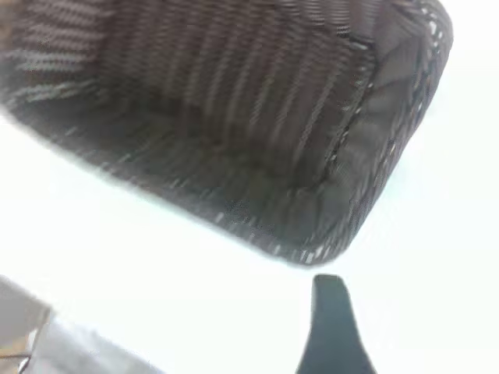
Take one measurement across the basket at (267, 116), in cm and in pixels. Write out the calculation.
Real span ≈ 27.0 cm
Edge pixels: (36, 132), (412, 132)
Span in the image = 412 - 36 = 376 px
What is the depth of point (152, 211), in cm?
46.1
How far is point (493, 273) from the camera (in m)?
0.390
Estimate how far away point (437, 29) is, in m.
0.270
